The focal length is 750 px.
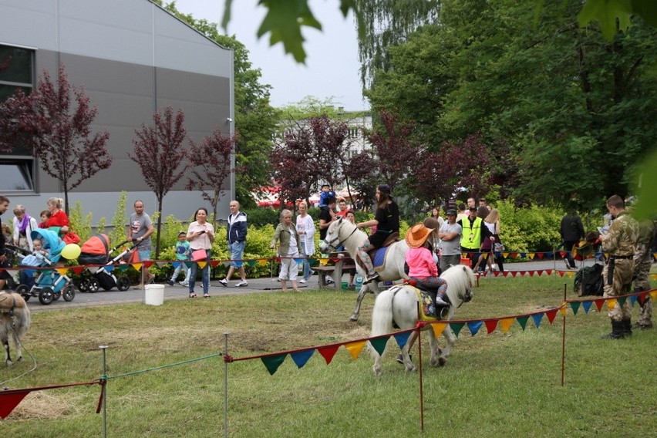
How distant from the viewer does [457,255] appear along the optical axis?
16438mm

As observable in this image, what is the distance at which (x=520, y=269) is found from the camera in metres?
24.6

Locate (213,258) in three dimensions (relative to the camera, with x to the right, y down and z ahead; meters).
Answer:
(-3.15, 1.08, 20.52)

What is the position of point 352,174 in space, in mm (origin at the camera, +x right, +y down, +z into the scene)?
(918, -1676, 28406)

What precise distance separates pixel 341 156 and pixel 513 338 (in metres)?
18.2

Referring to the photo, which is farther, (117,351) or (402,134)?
(402,134)

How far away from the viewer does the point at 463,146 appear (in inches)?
1278

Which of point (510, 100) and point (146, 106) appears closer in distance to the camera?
point (510, 100)

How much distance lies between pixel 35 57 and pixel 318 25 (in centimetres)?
2769

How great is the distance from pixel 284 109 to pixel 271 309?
176 ft

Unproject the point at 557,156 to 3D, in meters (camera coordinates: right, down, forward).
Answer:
(4.55, -1.25, 14.91)

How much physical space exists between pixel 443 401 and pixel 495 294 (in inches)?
388

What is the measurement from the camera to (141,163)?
2253 centimetres

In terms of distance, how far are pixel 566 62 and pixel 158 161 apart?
12661 millimetres

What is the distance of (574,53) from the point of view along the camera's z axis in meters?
14.8

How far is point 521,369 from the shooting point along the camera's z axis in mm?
9023

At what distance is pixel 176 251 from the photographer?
18.5m

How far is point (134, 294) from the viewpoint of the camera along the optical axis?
55.5ft

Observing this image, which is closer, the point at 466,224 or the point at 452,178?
the point at 466,224

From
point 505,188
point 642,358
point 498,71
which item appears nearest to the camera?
point 642,358

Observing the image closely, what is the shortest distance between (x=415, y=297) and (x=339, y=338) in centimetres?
279

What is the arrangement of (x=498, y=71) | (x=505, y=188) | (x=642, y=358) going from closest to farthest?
(x=642, y=358) → (x=498, y=71) → (x=505, y=188)

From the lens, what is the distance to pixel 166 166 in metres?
22.1
